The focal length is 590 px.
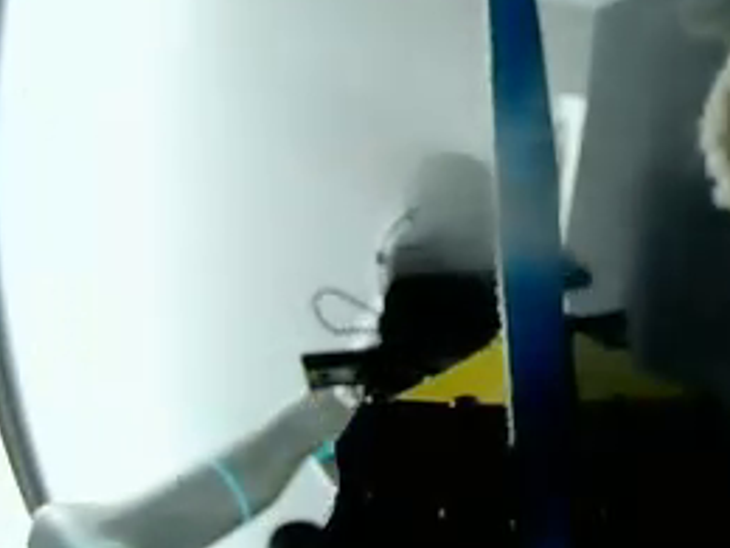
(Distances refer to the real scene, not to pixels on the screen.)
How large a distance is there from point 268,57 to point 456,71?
506 mm

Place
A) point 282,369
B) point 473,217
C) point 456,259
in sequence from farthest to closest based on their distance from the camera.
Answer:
point 282,369
point 473,217
point 456,259

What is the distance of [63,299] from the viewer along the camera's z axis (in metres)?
1.814

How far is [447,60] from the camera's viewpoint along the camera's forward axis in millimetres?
1438

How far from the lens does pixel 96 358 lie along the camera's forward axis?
185.7cm

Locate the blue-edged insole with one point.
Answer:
(512, 108)

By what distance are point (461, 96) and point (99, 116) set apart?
1075mm

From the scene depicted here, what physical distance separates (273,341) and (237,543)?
0.738 metres

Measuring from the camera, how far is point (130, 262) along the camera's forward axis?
1739 millimetres

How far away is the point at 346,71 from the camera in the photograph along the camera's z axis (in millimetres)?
1486

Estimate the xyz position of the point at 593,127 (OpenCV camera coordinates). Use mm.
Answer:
(251, -159, 608)

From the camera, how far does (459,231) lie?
0.302 meters

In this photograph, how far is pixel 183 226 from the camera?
66.13 inches

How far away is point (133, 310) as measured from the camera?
1.783 m

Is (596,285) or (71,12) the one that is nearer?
(596,285)

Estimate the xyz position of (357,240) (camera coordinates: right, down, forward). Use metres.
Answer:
(-0.019, -0.091, 1.627)

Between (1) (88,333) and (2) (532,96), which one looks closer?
(2) (532,96)

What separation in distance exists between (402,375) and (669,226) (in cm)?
25.3
